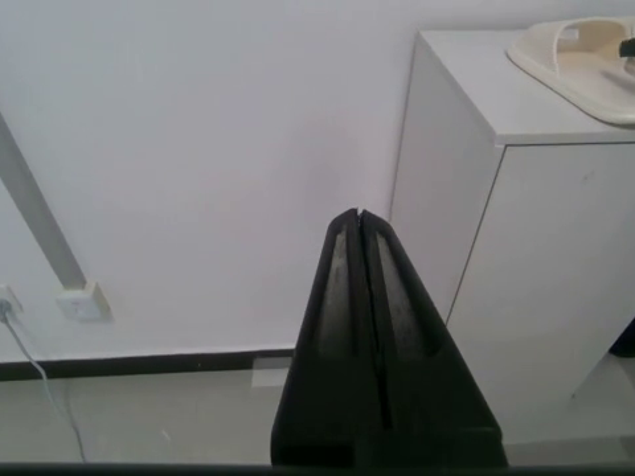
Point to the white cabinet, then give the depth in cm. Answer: (x=537, y=265), 43 centimeters
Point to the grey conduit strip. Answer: (x=1, y=159)
